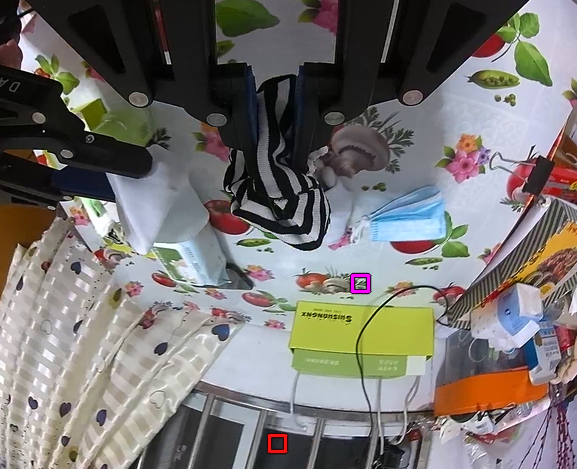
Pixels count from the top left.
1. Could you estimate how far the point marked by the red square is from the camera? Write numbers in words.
Fifty-two centimetres.
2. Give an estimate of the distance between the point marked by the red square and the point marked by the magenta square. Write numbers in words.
Fifty-three centimetres.
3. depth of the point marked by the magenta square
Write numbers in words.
Thirty-nine centimetres.
